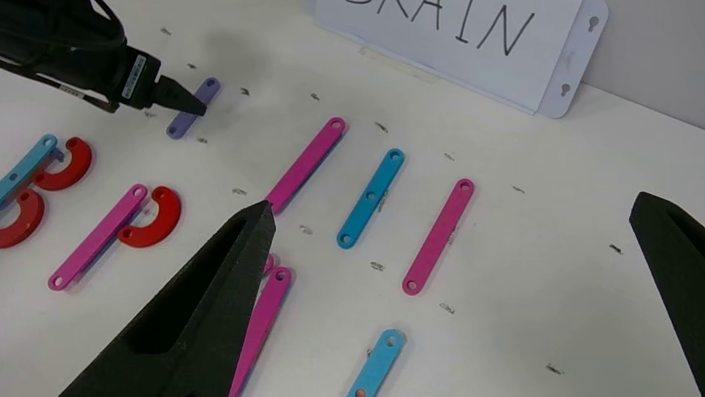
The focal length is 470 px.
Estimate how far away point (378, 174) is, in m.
0.473
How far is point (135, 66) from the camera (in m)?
0.421
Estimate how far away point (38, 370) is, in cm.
42.9
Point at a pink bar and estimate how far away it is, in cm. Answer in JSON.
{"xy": [103, 234], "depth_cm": 46.5}
